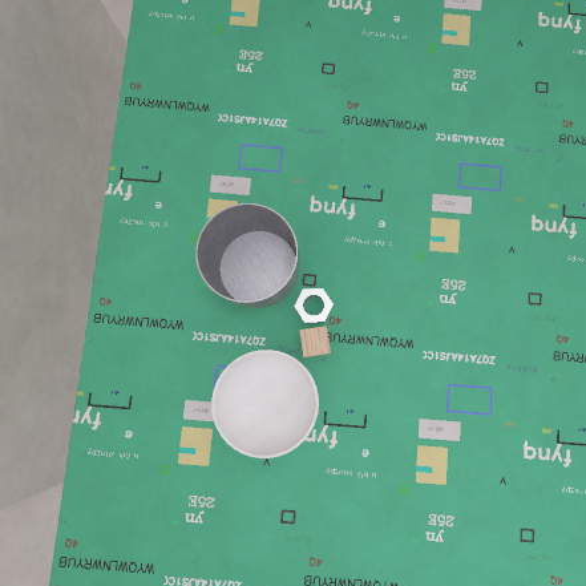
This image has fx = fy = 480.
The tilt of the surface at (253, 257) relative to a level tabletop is 0°.
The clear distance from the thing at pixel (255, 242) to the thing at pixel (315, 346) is 4 centimeters.
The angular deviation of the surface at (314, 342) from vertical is 90°.
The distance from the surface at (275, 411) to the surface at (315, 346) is 9 centimeters.
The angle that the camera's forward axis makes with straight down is 10°.
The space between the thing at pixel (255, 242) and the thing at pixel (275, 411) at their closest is 5 centimeters.
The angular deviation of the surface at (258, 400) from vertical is 90°.
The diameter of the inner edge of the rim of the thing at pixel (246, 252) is 10 centimeters.
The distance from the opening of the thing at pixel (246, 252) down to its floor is 8 centimeters.
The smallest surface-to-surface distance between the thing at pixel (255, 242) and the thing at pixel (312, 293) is 1 centimeter.
